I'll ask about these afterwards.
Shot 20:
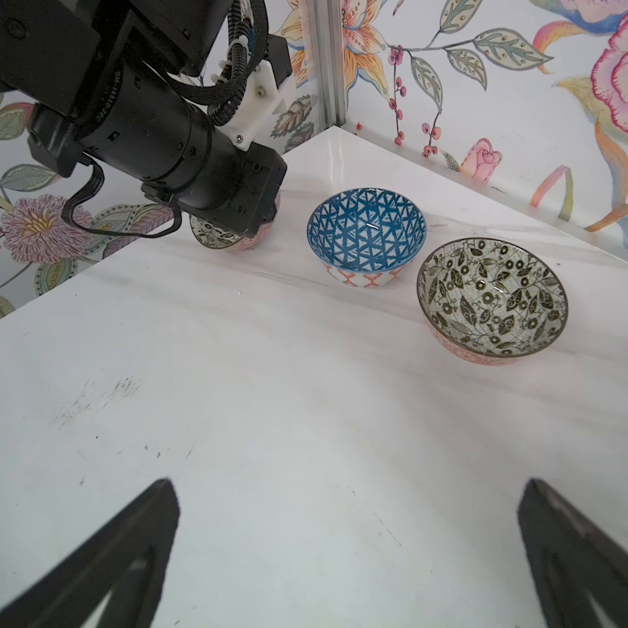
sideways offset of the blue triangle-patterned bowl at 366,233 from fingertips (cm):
right by 2.9
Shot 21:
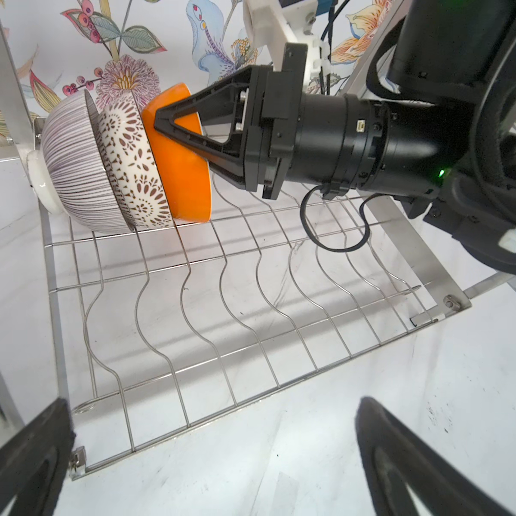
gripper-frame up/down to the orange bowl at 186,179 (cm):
up by 3.3
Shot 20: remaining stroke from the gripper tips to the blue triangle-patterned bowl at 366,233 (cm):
32.2
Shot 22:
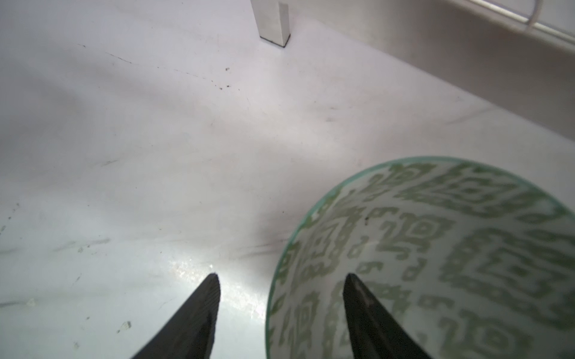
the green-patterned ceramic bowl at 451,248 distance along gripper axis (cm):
1.3
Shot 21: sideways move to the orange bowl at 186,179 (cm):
left by 2.0
